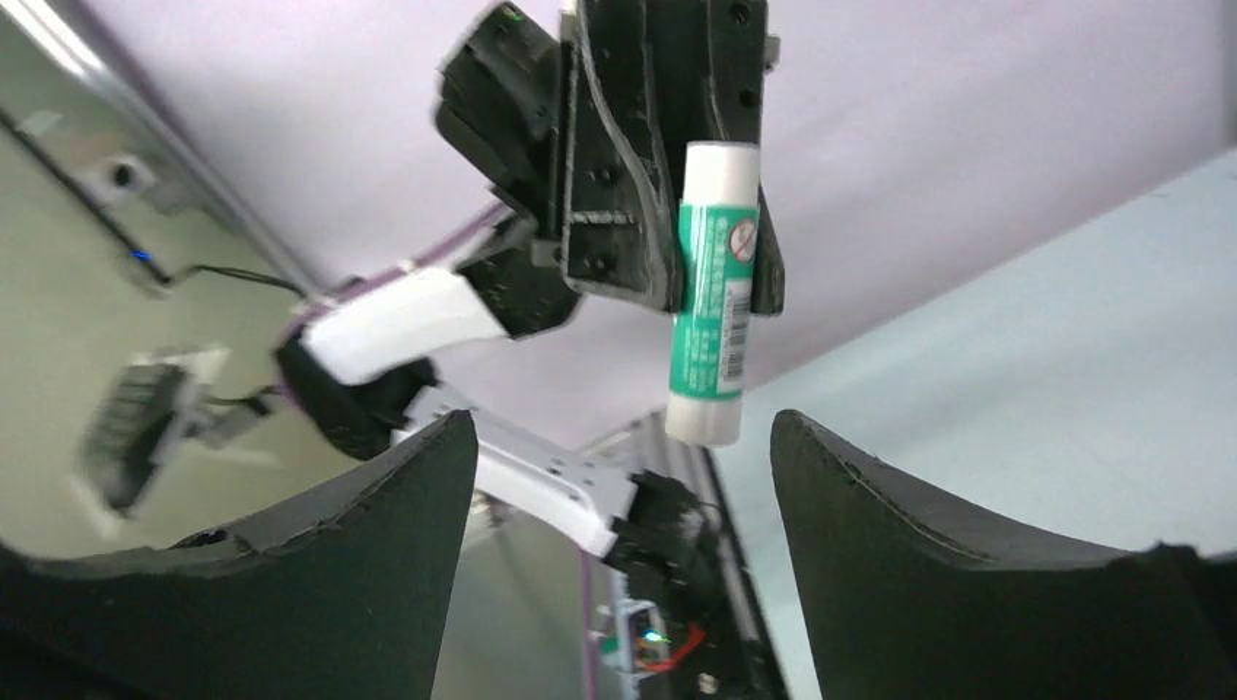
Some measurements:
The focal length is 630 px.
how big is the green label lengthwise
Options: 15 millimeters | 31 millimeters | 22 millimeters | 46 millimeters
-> 46 millimeters
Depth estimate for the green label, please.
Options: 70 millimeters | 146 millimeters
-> 146 millimeters
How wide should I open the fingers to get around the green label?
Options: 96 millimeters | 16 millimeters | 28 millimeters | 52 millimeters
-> 16 millimeters
